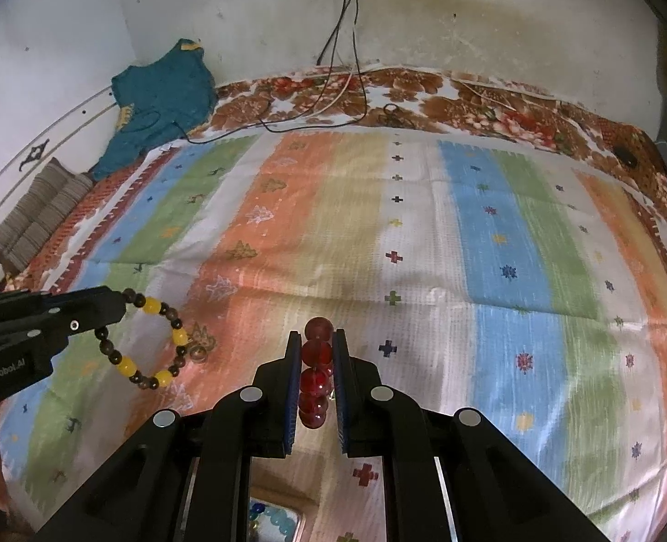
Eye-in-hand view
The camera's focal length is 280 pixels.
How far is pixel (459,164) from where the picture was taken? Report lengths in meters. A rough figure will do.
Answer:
0.44 meters
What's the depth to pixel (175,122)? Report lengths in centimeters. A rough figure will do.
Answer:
66 centimeters
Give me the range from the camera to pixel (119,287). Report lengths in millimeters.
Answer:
318 millimeters
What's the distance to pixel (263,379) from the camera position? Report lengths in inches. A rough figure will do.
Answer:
3 inches
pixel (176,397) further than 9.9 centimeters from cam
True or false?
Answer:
true
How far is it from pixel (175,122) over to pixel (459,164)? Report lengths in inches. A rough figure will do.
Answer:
30 inches
